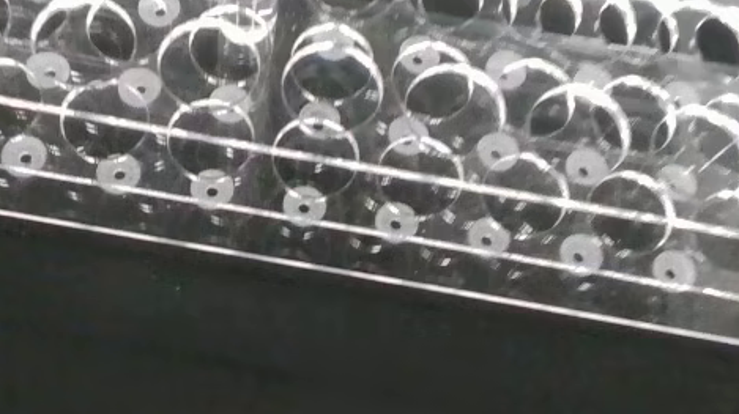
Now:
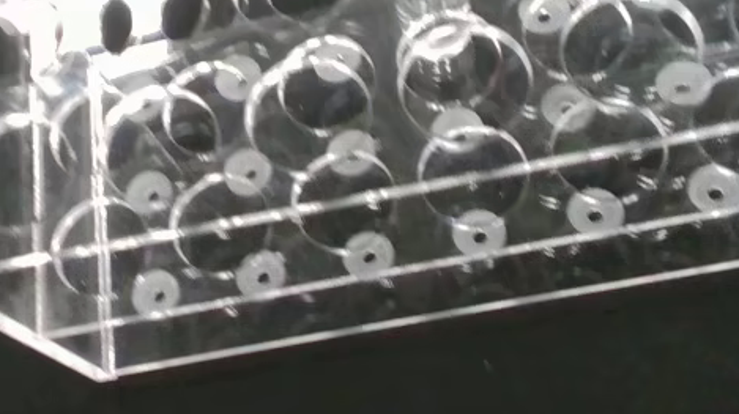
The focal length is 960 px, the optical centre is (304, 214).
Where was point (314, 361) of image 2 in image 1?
[41, 239]
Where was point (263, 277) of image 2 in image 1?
[26, 158]
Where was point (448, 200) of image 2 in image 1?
[198, 153]
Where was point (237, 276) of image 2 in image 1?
[3, 148]
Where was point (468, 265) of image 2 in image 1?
[193, 208]
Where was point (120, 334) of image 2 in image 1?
out of view
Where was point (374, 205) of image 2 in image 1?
[139, 135]
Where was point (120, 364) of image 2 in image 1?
out of view
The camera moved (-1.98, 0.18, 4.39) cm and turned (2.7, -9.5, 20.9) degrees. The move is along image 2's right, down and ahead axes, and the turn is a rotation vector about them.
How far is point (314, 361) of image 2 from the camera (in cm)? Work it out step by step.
In image 1: (41, 239)
Lens distortion: small
With the camera's turn undone = (41, 239) rotated by (-2.7, 9.5, -20.9) degrees = (235, 344)
Disparity in x = 235 − 314 = -79 px
Pixels from centre = 235 − 304 = -69 px
Depth = (focal length × move right − pixels from centre × move ahead) ÷ disparity = (960 × (-1.98) − (-69) × 4.39) ÷ (-79) = (-1900.8 − (-302.91)) ÷ (-79) = -1597.89 ÷ (-79) = 20.2 cm
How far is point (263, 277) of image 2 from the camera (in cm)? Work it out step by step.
In image 1: (26, 158)
Lens distortion: small
With the camera's turn undone = (26, 158) rotated by (-2.7, 9.5, -20.9) degrees = (195, 275)
Disparity in x = 195 − 263 = -68 px
Pixels from centre = 195 − 304 = -109 px
Depth = (focal length × move right − pixels from centre × move ahead) ÷ disparity = (960 × (-1.98) − (-109) × 4.39) ÷ (-68) = (-1900.8 − (-478.51)) ÷ (-68) = -1422.29 ÷ (-68) = 20.9 cm
